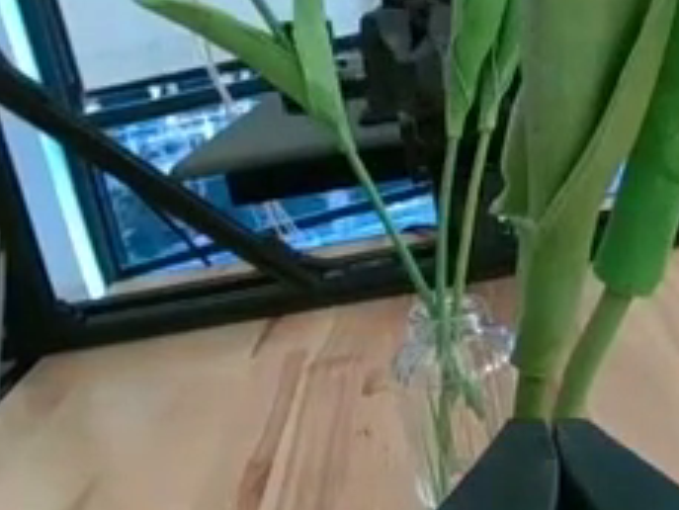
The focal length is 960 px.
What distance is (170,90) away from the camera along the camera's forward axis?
330.8 centimetres

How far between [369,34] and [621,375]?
245 mm

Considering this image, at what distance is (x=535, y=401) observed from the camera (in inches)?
5.33

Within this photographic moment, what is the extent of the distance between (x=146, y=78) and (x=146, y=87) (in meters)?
0.030

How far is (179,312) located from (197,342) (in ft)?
0.139

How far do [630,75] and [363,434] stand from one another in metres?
0.456

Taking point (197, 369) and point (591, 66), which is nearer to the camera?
point (591, 66)

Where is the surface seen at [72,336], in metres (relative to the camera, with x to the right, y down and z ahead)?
(-0.213, 0.067, 0.815)

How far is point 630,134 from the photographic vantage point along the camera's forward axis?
120 mm

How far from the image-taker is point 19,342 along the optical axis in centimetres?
80.6

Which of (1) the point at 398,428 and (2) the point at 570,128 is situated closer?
(2) the point at 570,128

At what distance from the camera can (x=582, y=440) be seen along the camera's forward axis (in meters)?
0.094

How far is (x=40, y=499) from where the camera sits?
0.561 meters

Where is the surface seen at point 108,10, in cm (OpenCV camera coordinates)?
(-71.9, -77.5, 321.0)

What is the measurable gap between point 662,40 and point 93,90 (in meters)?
3.323

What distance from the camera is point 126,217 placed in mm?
3614

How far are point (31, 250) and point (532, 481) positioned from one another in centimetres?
75.7

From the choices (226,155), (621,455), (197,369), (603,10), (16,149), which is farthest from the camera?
(226,155)

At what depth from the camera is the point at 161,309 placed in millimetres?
816

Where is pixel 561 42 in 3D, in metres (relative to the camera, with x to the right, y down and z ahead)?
(0.027, -0.026, 0.115)

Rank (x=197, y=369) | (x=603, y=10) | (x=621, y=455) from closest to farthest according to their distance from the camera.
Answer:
(x=621, y=455) < (x=603, y=10) < (x=197, y=369)

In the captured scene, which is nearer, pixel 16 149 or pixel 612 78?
pixel 612 78

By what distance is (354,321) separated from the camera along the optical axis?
74.3 centimetres
